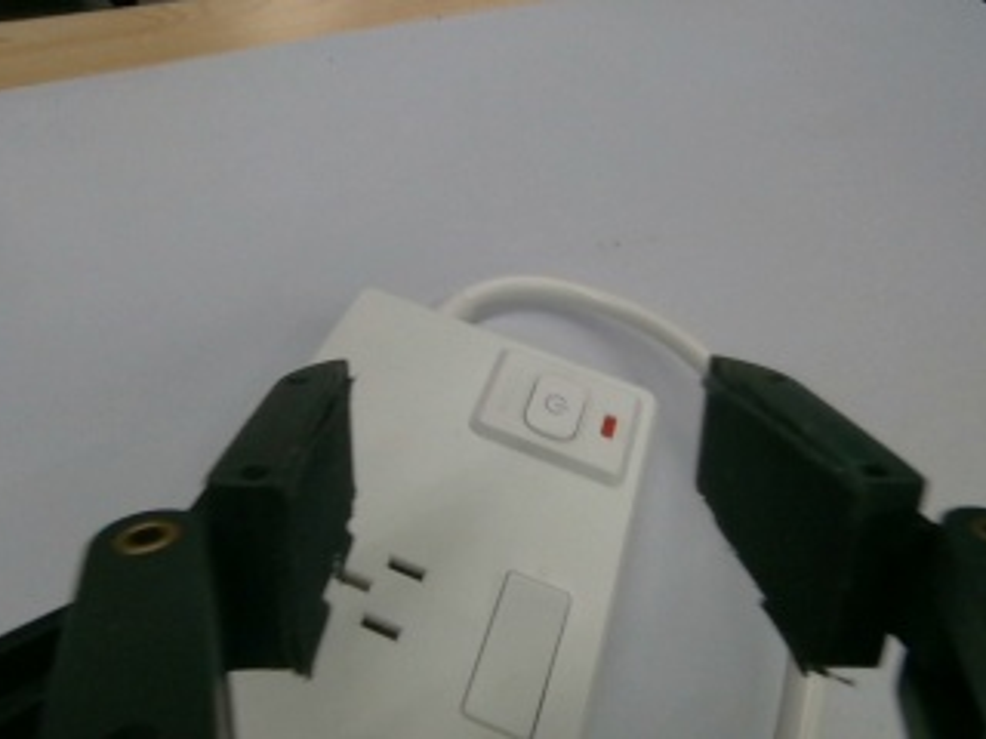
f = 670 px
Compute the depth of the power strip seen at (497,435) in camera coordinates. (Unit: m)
Roughly 0.158 meters.
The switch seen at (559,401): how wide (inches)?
Something like 0.5 inches.
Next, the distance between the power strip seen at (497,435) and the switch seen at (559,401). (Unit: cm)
roughly 1.9 centimeters
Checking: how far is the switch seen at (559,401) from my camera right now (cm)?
16.5 centimeters.
